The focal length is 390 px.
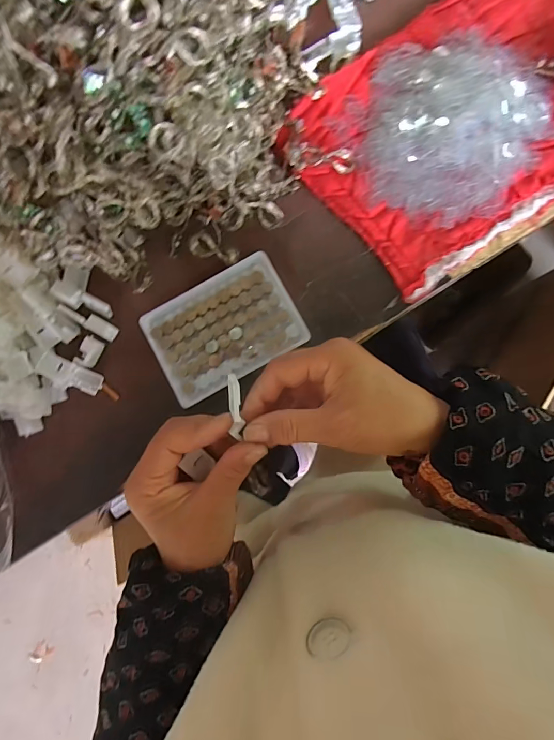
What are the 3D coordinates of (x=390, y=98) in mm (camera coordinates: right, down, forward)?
(105, -249, 361)

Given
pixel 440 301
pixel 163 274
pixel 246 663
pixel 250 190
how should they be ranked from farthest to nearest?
pixel 440 301 > pixel 163 274 > pixel 250 190 > pixel 246 663

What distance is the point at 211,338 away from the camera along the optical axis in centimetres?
35.2

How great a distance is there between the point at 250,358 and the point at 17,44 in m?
0.268

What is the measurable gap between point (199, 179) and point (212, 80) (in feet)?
0.223

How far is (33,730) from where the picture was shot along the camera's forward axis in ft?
3.828

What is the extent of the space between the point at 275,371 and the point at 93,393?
0.203 m

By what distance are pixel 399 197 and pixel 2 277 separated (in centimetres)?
35.8

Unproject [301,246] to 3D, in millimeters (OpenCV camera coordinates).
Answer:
(23, -116, 370)

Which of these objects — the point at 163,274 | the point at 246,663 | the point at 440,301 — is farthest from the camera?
the point at 440,301

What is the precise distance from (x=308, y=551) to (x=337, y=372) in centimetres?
13.2

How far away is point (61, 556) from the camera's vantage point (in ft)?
3.594

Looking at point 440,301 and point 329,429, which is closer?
point 329,429

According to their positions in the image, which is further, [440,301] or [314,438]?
[440,301]

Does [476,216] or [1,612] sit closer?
[476,216]

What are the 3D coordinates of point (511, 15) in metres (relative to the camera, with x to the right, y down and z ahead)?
(0.214, -0.322, 0.358)

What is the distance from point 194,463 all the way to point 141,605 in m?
0.096

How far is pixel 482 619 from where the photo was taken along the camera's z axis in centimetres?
18.2

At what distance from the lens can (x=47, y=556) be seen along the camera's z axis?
3.509ft

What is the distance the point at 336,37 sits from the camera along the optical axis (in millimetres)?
373

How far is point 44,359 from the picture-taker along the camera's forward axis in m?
0.356

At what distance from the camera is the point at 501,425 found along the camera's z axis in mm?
235

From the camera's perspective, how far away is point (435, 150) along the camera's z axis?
347 millimetres
